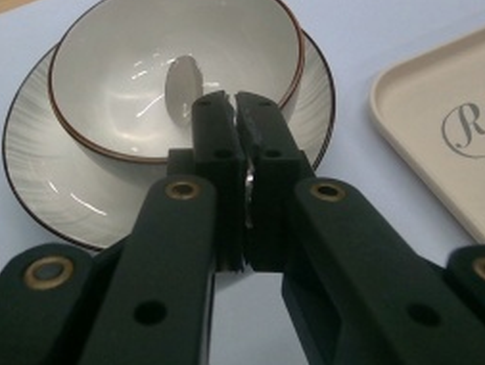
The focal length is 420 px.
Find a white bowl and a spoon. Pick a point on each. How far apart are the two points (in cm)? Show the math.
White bowl: at (207, 18), depth ≈ 22.2 cm
Spoon: at (184, 77), depth ≈ 21.7 cm
Difference in the image plane ≈ 3.4 cm
Depth difference = 22.2 - 21.7 = 0.5 cm
Distance = √(difference in the image plane² + depth difference²) = √(3.4² + 0.5²) = 3.4 cm
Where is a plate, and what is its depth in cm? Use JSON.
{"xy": [79, 191], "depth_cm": 21.9}
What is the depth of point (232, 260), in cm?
9.0
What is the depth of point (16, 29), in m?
0.338
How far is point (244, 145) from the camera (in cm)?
9.8
